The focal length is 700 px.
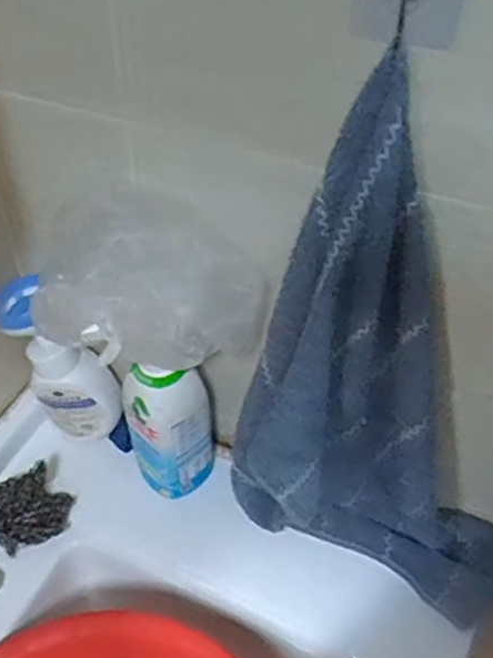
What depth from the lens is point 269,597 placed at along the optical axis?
2.004 ft

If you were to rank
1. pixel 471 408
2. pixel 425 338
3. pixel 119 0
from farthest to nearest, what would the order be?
pixel 471 408 > pixel 425 338 > pixel 119 0

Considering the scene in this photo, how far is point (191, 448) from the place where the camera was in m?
0.63

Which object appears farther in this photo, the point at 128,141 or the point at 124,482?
the point at 124,482

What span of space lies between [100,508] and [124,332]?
247mm

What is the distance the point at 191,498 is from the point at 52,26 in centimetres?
42.2

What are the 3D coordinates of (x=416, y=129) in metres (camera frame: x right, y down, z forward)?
(0.095, -0.111, 0.398)

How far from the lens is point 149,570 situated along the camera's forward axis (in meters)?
0.63

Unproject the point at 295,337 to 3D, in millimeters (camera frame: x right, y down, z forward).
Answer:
(34, 6, 493)

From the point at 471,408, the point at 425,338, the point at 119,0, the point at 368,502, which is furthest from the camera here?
the point at 368,502

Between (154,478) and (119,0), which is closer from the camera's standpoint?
(119,0)

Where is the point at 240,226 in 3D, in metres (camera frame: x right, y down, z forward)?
(-0.005, -0.072, 0.495)

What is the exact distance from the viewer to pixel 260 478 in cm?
59.5

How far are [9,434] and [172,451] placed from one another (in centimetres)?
19.3

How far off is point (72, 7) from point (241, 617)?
0.50 meters

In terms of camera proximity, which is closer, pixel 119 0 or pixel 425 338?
pixel 119 0

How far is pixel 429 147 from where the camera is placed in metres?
0.40

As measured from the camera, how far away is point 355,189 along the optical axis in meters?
0.41

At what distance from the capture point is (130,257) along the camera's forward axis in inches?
20.34

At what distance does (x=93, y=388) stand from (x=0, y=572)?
186 millimetres

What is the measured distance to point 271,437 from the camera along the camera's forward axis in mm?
558

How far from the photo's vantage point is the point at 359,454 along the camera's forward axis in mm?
578

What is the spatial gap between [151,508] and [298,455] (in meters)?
0.18
